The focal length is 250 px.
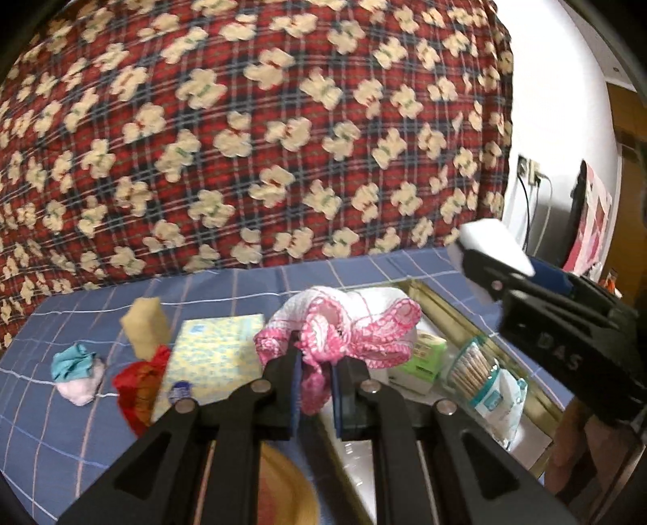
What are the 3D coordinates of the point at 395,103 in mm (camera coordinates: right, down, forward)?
(152, -333, 373)

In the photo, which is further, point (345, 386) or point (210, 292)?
point (210, 292)

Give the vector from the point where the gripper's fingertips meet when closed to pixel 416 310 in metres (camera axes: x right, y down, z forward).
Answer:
(0.057, -0.015, 0.000)

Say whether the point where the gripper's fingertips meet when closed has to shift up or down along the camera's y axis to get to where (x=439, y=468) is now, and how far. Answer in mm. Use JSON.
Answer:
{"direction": "down", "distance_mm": 19}

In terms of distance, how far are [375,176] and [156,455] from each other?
492mm

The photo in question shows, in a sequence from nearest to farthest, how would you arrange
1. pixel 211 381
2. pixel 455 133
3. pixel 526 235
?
pixel 211 381 → pixel 455 133 → pixel 526 235

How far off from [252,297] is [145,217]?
0.773 ft

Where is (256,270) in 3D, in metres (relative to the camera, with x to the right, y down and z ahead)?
(-0.110, -0.011, 0.446)

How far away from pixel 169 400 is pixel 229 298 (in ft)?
0.745

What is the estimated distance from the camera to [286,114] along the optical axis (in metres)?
0.333

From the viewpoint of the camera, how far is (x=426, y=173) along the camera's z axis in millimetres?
457

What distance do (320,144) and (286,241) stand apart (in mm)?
190

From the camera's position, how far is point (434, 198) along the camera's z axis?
492mm

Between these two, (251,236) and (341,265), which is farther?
(341,265)

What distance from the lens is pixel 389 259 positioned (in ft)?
1.632

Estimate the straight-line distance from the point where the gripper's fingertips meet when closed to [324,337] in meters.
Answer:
0.026

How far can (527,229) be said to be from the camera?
57.4 cm

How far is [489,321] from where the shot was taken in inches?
12.35

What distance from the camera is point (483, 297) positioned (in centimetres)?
13.1

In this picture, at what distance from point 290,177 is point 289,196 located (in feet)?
0.112

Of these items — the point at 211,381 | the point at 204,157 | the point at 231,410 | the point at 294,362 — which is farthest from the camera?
the point at 204,157

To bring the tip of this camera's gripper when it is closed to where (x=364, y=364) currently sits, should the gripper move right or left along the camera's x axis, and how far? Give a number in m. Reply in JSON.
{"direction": "right", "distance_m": 0.019}

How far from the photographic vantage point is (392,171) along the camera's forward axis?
0.444 metres

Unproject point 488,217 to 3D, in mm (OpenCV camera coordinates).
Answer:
(457, -157, 529)

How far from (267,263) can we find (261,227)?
0.080m

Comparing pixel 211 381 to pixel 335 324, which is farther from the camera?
pixel 211 381

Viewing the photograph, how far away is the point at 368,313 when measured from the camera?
0.130 metres
